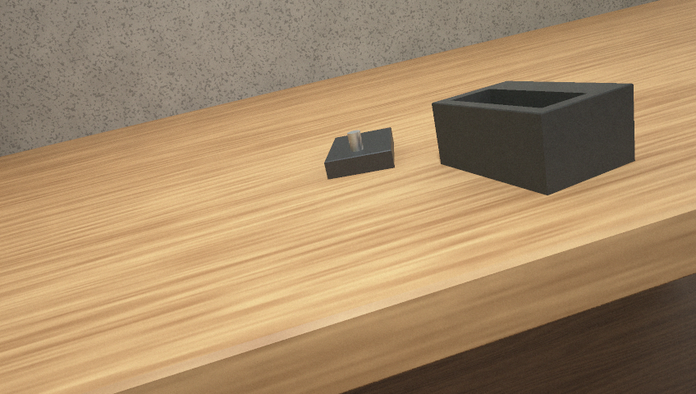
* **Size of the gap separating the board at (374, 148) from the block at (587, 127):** 28 millimeters
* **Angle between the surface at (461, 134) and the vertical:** 0 deg
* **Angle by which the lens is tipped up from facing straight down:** 71 deg
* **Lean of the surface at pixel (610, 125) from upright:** 0 deg
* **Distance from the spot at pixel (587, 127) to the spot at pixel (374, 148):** 126 millimeters
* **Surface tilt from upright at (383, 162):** 0 deg
